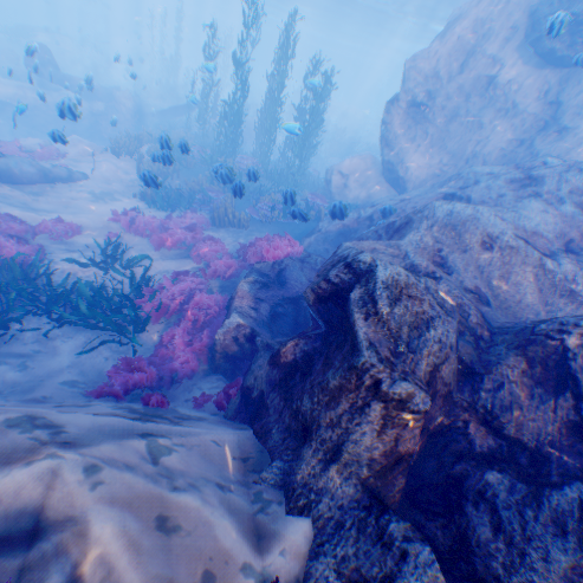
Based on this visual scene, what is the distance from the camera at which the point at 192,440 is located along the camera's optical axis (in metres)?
3.51

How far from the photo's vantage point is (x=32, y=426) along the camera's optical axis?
8.52ft

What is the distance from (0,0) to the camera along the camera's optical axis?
160 feet

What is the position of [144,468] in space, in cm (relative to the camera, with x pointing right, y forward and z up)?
(-108, 271, -131)

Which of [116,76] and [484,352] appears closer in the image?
[484,352]

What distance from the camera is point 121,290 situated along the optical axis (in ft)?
30.7

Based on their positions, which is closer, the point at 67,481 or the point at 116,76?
the point at 67,481

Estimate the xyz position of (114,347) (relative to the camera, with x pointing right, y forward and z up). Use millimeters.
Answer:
(-3756, 7775, -1181)

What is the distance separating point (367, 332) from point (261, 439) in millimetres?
1816

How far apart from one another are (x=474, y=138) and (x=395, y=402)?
14.8 meters

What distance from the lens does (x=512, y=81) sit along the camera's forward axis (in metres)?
14.6

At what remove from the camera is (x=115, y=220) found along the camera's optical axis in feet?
39.6

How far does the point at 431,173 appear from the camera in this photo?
625 inches

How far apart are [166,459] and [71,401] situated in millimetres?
2982

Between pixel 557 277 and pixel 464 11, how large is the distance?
14171 mm

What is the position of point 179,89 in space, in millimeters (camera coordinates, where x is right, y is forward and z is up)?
(-13302, 44215, 23747)

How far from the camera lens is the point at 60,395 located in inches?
226

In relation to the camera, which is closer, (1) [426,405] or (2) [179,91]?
(1) [426,405]

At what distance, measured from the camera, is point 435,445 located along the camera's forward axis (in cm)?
441

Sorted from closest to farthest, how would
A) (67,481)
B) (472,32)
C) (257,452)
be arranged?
(67,481) < (257,452) < (472,32)

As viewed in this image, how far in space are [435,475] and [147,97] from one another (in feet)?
119

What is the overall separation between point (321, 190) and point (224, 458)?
54.6 ft

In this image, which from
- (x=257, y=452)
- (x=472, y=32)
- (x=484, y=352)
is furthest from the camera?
(x=472, y=32)
